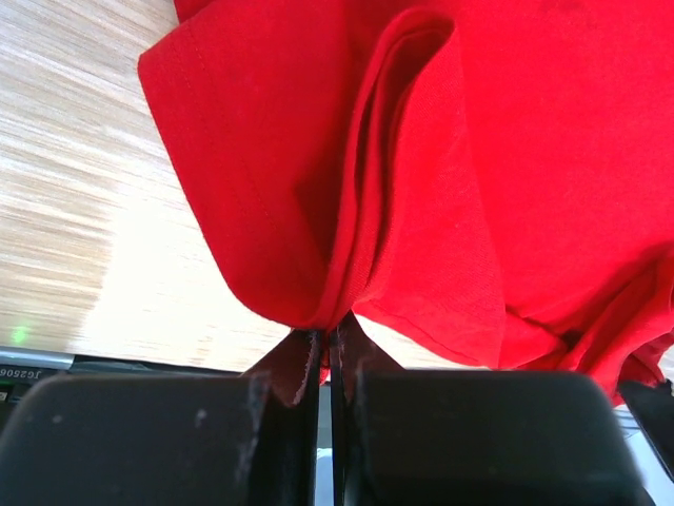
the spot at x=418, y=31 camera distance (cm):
14.7
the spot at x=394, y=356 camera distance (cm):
32.6
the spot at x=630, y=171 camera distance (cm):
23.1
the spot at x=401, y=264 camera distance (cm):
21.7
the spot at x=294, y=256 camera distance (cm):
14.6
